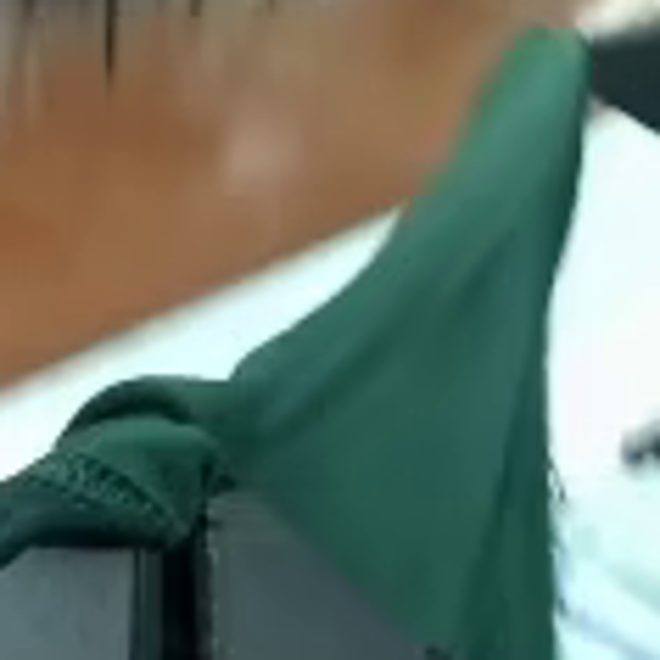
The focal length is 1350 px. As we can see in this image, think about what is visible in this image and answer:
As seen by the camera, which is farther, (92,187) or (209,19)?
(209,19)

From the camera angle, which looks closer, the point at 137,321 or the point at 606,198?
the point at 606,198

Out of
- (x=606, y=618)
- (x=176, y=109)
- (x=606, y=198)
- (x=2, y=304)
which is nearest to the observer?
(x=606, y=618)

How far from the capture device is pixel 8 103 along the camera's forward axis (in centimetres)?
351.0

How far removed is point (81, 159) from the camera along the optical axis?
334.8 centimetres

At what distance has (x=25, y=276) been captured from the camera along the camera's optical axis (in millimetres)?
2860

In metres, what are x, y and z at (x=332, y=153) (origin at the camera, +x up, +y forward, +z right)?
(0.489, 3.735, 0.007)

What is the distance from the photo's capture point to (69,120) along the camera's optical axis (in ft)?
11.54

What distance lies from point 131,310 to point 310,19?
1998 millimetres

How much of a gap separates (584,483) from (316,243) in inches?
84.01

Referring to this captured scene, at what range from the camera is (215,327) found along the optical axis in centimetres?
131.2

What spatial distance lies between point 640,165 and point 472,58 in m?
2.82

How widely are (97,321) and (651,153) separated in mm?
1299

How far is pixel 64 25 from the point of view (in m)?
3.85

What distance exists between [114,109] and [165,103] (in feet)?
0.54

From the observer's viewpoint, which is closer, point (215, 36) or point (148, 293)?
point (148, 293)

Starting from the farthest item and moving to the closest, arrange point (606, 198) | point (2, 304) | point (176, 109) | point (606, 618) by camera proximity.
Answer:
point (176, 109), point (2, 304), point (606, 198), point (606, 618)

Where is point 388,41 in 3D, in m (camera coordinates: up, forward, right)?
(0.971, 4.552, 0.197)

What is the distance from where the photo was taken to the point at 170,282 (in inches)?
117.95

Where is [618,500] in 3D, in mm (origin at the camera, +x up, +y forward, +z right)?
(-148, 1201, 249)

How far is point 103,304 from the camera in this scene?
2.85 meters

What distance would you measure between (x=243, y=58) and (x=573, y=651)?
10.906 ft

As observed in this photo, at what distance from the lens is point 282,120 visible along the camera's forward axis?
3.84 metres
